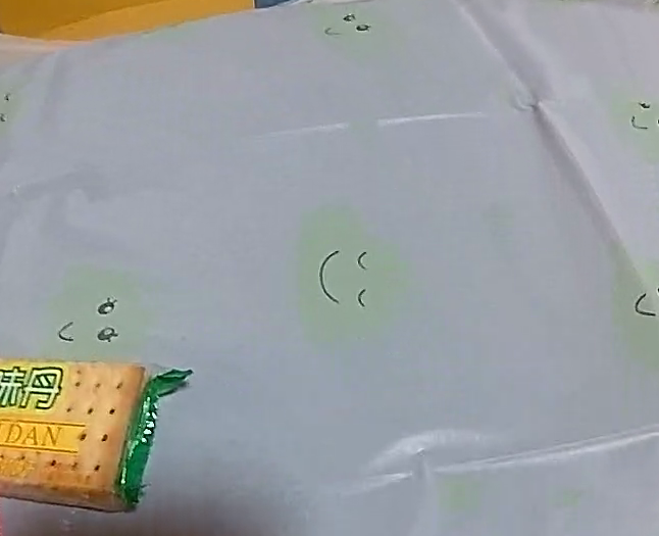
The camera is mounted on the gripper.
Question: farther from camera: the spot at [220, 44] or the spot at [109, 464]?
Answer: The spot at [220, 44]

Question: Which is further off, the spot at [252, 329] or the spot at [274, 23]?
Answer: The spot at [274, 23]

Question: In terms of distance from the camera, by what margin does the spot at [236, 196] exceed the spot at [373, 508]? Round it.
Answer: 9 cm

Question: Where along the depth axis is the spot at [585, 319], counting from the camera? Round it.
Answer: 21 cm

